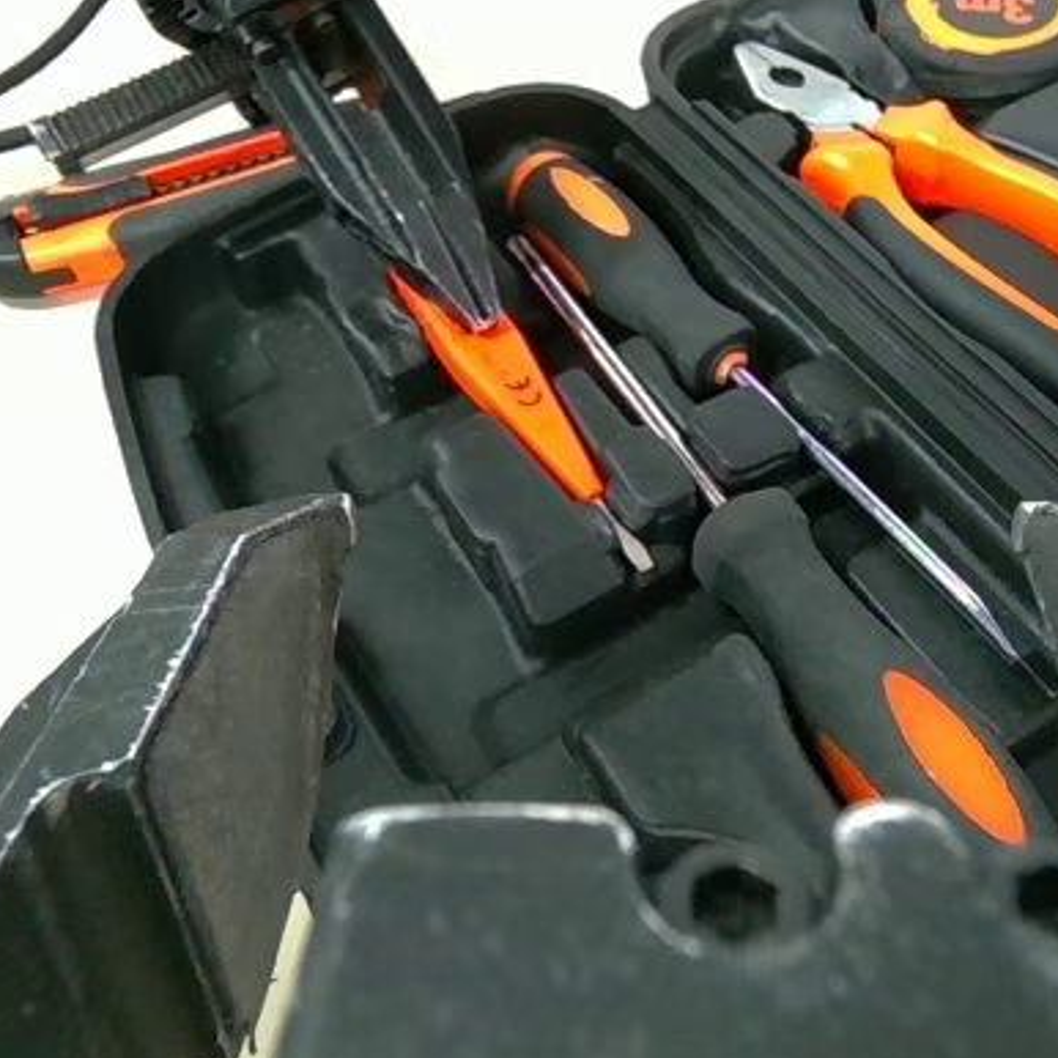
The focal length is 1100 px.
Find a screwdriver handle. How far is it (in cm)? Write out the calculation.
Pixel: (892, 735)
Edge pixels: (808, 734), (908, 647)
Span in the image = √((908 − 808)² + (734 − 647)²) = 133 px
Physical span ≈ 2.3 cm
Distance from the camera = focal length × physical span ÷ span in the image = 1100 × 2.3 ÷ 133 = 19.0 cm
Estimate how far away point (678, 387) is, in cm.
23.1
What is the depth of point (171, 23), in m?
0.251
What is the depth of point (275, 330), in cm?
26.8
